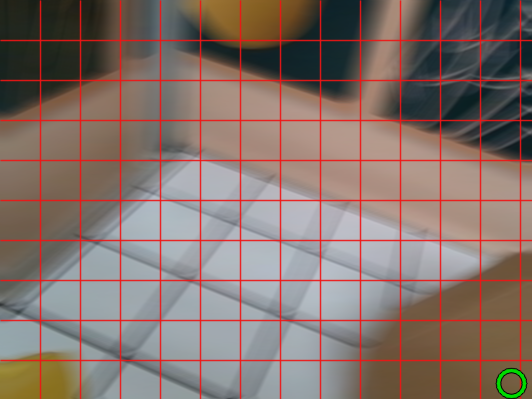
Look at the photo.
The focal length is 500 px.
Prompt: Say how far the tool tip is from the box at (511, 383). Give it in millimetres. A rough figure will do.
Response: 216 mm

